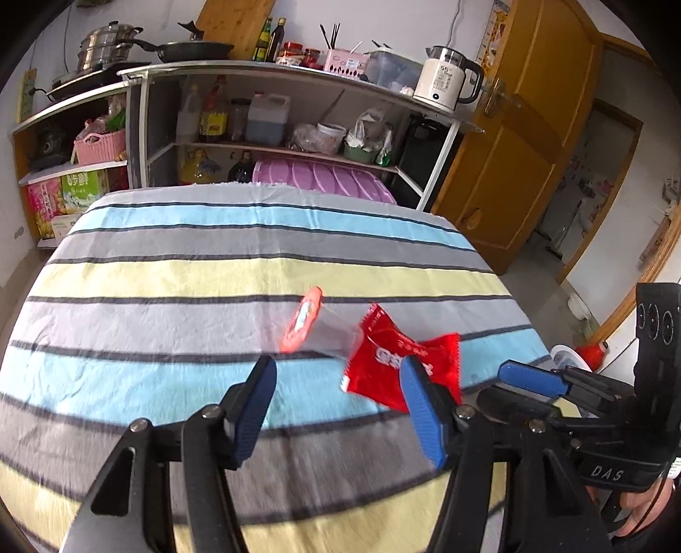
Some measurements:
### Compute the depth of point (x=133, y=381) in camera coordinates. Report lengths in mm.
~122 mm

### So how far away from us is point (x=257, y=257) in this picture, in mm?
~233 mm

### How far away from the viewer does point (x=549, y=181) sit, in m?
~0.983 m

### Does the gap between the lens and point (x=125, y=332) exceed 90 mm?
yes

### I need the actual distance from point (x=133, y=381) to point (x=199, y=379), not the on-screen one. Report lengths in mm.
~48 mm

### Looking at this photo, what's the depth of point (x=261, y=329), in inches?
~7.1 in

